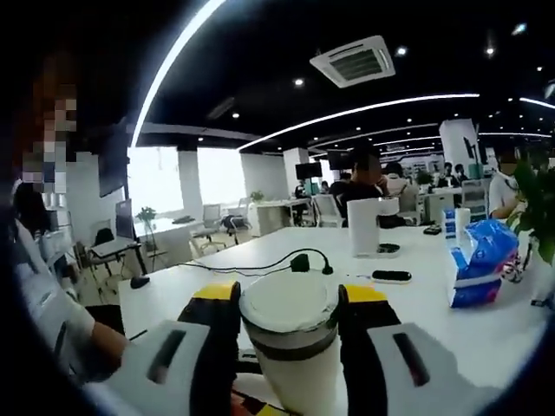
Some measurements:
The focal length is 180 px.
the round white cup lid near (288, 301) depth (from camera): 8 centimetres.
depth of the spot at pixel (194, 211): 476 centimetres.
3D dist the round white cup lid near (288, 301) to the spot at pixel (163, 204): 507 centimetres.
the spot at pixel (237, 302) depth value: 9 centimetres.
depth of the spot at pixel (156, 300): 41 centimetres.
distance from camera to the spot at pixel (249, 101): 343 centimetres.
the spot at pixel (172, 72) distance from viewpoint: 185 centimetres.
